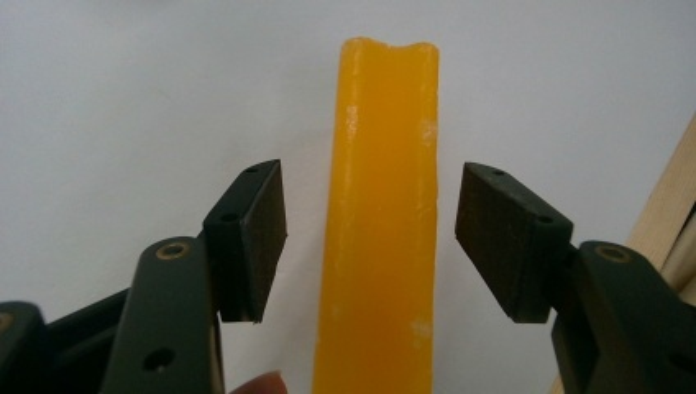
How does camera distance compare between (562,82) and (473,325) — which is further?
(562,82)

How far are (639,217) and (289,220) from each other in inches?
6.47

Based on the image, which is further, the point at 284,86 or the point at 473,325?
the point at 284,86

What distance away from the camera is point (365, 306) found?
83 millimetres

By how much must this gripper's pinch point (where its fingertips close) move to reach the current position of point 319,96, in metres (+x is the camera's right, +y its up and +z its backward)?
(-0.019, 0.044, -0.065)

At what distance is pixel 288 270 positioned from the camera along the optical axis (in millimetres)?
153

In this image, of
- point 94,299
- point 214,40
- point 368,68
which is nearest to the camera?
point 368,68

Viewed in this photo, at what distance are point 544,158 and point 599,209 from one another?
35 millimetres

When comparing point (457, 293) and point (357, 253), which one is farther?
point (457, 293)

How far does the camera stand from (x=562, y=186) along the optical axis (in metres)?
0.169

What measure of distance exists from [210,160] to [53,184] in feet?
0.226

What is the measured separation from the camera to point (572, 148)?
174 mm

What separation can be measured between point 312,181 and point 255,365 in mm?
80

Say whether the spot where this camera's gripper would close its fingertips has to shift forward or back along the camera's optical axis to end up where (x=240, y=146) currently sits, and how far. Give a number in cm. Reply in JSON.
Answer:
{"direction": "forward", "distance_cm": 5.7}

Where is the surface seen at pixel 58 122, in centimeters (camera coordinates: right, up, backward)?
(-13.3, 3.5, -16.2)

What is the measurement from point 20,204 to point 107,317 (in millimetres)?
129

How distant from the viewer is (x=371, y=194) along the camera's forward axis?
0.096 m

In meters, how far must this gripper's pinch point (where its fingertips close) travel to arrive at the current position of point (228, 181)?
0.079

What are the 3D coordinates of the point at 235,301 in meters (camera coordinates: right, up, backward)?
(-0.026, -0.024, -0.081)

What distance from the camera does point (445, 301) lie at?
15.4cm

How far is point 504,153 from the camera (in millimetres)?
171

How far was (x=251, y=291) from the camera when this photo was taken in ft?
0.265

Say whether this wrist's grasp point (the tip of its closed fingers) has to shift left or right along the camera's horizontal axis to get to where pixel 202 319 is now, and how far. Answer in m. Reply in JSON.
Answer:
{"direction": "left", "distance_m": 0.028}

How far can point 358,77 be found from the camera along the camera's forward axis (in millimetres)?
108

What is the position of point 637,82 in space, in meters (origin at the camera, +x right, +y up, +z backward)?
(0.151, 0.060, -0.184)

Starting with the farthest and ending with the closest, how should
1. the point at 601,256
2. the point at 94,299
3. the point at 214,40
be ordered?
the point at 214,40
the point at 94,299
the point at 601,256

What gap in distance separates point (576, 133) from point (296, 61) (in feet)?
0.471
